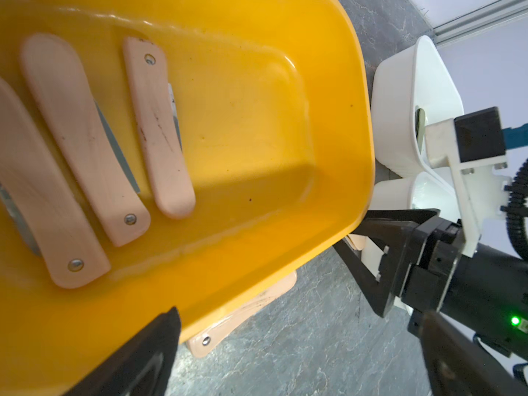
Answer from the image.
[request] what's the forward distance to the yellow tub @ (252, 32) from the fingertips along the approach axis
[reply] About 16.4 centimeters.
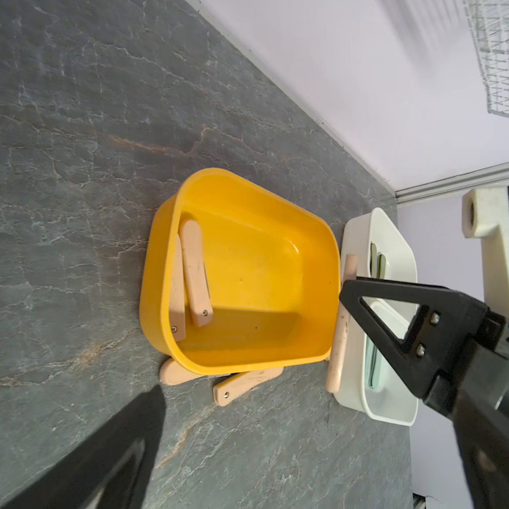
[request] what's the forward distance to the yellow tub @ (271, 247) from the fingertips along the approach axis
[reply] About 29.3 centimeters.
